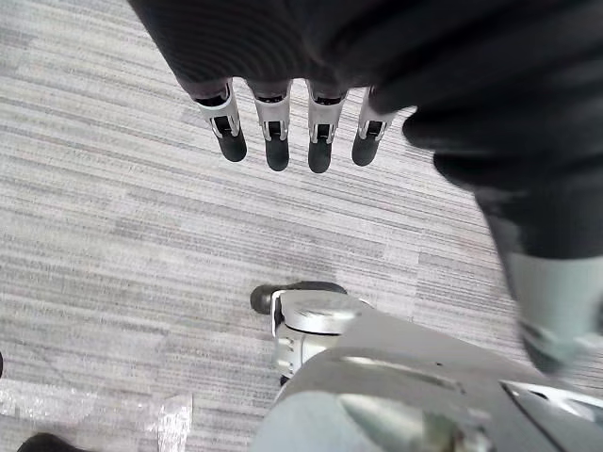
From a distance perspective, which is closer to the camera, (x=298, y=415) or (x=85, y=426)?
(x=298, y=415)

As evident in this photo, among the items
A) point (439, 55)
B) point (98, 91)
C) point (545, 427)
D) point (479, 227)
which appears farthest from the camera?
point (479, 227)

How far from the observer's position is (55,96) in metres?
0.527

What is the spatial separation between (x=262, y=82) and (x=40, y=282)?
0.608 m

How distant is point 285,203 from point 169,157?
23.7 cm

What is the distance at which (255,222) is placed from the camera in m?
0.559

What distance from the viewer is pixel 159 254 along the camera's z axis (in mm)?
520

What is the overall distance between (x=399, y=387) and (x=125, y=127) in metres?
0.629

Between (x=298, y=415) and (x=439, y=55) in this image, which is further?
(x=298, y=415)

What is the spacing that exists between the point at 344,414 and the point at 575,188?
0.103 metres

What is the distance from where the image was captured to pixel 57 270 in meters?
0.490

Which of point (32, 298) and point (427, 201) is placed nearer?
point (32, 298)

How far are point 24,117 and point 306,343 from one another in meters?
0.647

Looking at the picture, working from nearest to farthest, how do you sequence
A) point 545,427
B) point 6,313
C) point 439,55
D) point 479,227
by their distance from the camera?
1. point 439,55
2. point 545,427
3. point 6,313
4. point 479,227

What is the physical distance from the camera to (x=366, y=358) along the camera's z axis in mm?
135

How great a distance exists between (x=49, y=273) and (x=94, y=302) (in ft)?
0.294

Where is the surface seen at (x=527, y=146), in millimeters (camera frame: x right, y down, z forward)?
(54, -22, 72)

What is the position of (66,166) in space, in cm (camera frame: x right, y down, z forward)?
(-43.7, -12.2, 51.3)

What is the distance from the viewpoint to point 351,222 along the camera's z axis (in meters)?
0.597

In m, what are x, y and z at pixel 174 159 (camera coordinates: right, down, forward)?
(-0.258, -0.142, 0.548)

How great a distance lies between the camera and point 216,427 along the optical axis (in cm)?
50.4

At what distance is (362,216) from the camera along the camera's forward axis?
1.981 ft

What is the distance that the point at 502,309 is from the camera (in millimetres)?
649
